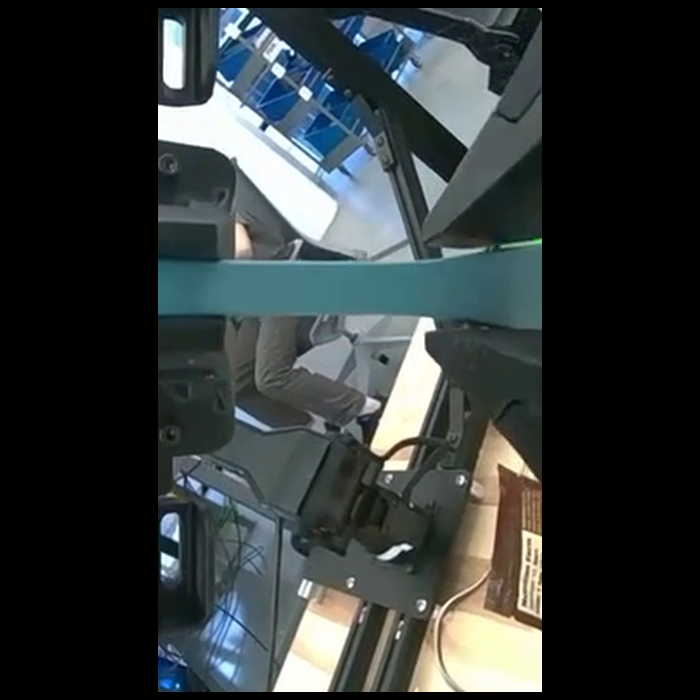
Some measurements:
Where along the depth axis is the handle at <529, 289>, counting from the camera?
~102 millimeters

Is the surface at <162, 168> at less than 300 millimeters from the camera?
Yes

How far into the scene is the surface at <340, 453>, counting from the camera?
~443 millimeters

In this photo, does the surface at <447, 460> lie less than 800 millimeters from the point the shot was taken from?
Yes

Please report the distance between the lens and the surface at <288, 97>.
~4233 millimeters

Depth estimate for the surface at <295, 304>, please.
~93 millimeters

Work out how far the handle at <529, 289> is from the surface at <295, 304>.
~43 millimeters

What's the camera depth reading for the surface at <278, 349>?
~2117 millimeters

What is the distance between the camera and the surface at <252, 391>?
~2161 millimeters

